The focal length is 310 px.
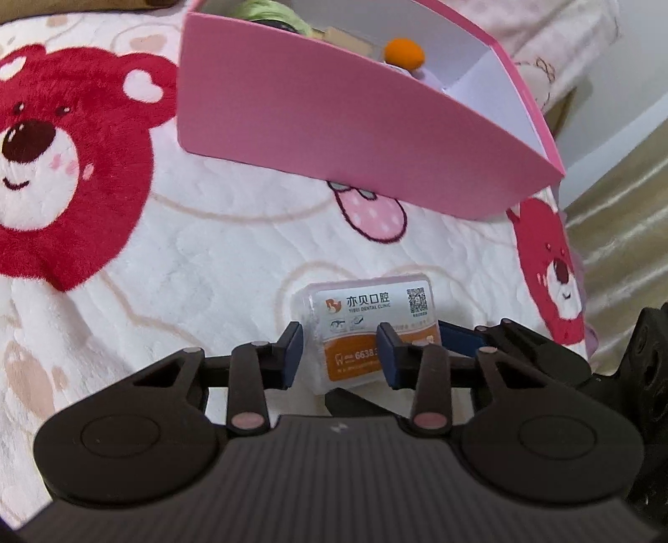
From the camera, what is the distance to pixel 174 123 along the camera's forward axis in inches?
7.11

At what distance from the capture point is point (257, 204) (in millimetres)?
191

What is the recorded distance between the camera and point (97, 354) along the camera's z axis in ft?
0.39

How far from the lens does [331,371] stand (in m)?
0.14

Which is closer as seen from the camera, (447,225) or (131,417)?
(131,417)

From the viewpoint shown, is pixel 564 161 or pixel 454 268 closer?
pixel 454 268

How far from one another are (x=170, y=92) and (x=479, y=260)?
0.966ft

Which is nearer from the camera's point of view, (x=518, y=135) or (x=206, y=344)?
(x=206, y=344)

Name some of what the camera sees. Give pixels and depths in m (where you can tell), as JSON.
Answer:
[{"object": "clear plastic card box", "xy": [370, 329]}, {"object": "pink box", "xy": [334, 121], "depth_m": 0.162}, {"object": "orange sponge", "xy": [403, 51], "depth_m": 0.246}]

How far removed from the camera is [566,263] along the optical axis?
344 millimetres

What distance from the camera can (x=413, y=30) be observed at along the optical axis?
261 mm

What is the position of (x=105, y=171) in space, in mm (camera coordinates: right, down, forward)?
(-143, -55, 147)

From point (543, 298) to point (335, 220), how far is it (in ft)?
0.84

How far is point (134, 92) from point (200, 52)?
0.11m

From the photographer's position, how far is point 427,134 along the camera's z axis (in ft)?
0.56

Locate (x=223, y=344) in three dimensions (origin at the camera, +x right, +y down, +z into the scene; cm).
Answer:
(-6.1, 4.4, 15.5)

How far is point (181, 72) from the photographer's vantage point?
0.12 meters

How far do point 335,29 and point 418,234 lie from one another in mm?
211
